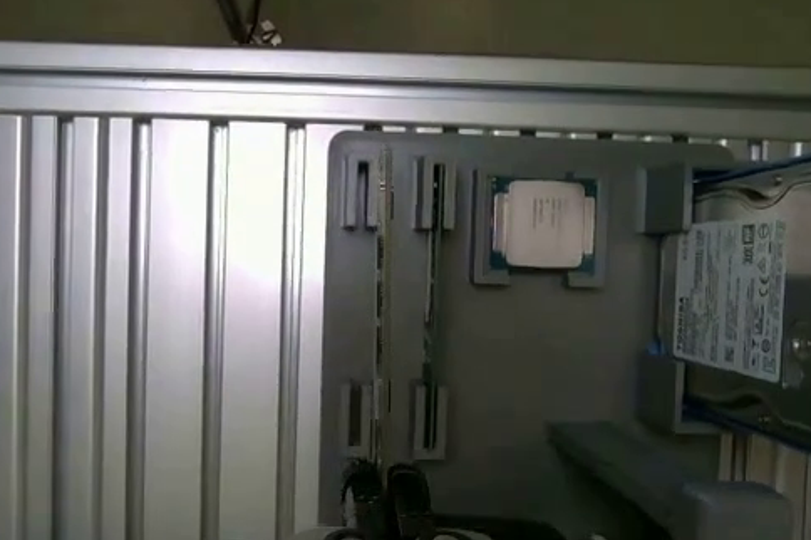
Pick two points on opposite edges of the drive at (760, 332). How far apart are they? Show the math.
True size ≈ 10.2 cm
Edge pixels: (760, 168), (760, 430)
Apparent size = 430 − 168 = 262 px
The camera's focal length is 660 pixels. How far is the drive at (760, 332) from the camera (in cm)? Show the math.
Distance from the camera = focal length × true size ÷ apparent size = 660 × 10.2 ÷ 262 = 25.7 cm
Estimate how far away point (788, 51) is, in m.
1.20
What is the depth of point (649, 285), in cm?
33.3
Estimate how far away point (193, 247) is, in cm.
33.8
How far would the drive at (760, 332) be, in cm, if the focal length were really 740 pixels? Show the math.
Distance from the camera = focal length × true size ÷ apparent size = 740 × 10.2 ÷ 262 = 28.8 cm
